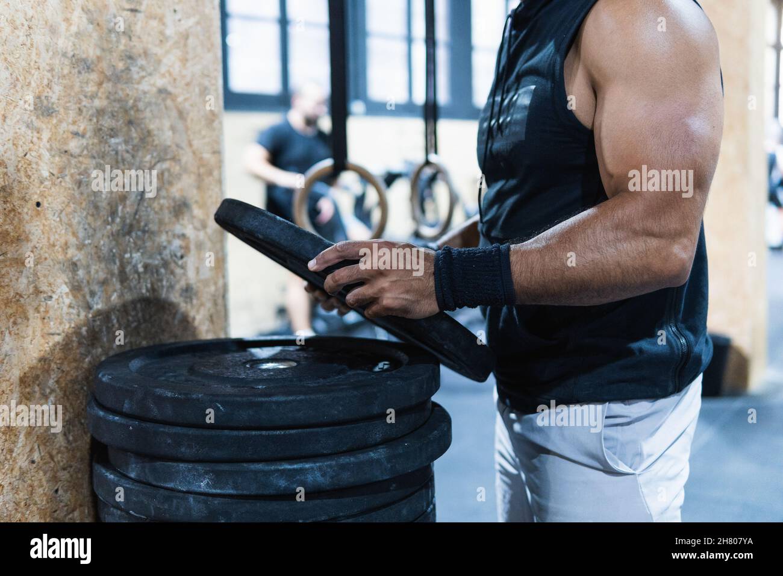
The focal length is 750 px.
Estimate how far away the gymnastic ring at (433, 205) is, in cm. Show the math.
Edge pixels: (433, 160), (433, 241)
True size ≈ 27.1 cm
Size in pixels = 241 - 160 = 81 px
Depth = focal length × true size / size in pixels = 750 × 27.1 / 81 = 250.9 cm
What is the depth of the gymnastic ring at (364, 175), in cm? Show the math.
Edge pixels: (293, 200), (387, 200)
True size ≈ 26.4 cm
Size in pixels = 387 - 293 = 94 px
Depth = focal length × true size / size in pixels = 750 × 26.4 / 94 = 210.6 cm
